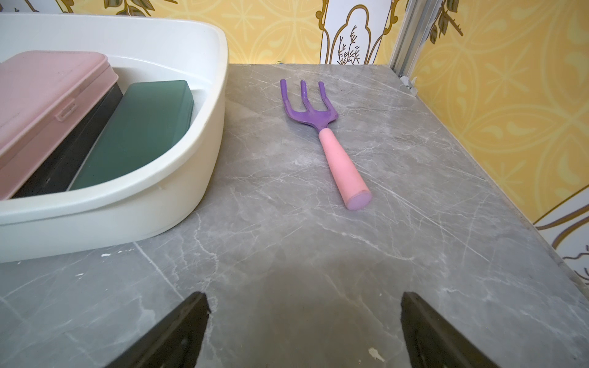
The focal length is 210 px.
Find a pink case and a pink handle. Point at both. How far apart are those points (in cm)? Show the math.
Pink case: at (54, 85), depth ≈ 19.7 cm
Pink handle: at (354, 192), depth ≈ 19.1 cm
Difference in the image plane ≈ 30.0 cm
Depth difference = 19.7 - 19.1 = 0.6 cm
Straight-line distance = sqrt(difference in the image plane^2 + depth difference^2) = sqrt(30.0^2 + 0.6^2) = 30.0 cm
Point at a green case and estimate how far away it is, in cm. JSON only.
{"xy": [148, 124], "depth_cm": 21.7}
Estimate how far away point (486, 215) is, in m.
0.215
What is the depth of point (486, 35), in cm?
30.2
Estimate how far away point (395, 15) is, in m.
0.420
